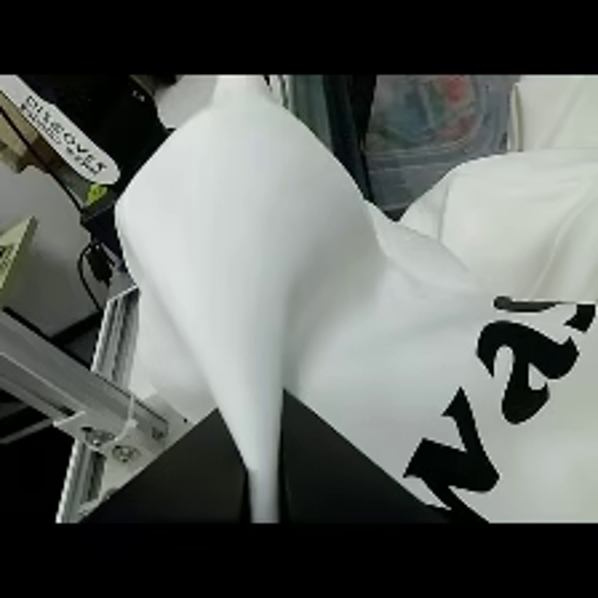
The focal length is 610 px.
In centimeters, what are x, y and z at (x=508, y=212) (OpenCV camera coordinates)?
(14.4, -6.9, 35.5)

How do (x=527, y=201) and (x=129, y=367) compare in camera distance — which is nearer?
(x=527, y=201)

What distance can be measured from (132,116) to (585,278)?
0.466 metres

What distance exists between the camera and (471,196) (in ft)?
1.199

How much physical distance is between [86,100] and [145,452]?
0.336m

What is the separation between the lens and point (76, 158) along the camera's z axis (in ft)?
1.952

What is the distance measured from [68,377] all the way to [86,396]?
0.065 feet

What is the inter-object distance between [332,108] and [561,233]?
1.384ft

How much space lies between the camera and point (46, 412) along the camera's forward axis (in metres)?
0.434

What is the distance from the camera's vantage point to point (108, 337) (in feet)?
2.227

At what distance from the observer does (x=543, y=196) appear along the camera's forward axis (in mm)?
345

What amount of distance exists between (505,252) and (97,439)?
0.312m

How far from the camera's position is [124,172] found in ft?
1.970

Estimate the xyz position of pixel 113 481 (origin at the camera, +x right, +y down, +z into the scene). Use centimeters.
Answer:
(-12.0, 12.3, 50.3)

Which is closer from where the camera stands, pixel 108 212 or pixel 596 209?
pixel 596 209

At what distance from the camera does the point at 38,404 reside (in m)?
0.428

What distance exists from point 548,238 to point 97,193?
47.0 centimetres

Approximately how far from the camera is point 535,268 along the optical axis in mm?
338

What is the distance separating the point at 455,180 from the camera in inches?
14.68

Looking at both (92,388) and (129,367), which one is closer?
(92,388)

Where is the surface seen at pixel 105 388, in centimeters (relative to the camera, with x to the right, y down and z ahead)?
(-11.4, 4.2, 45.4)
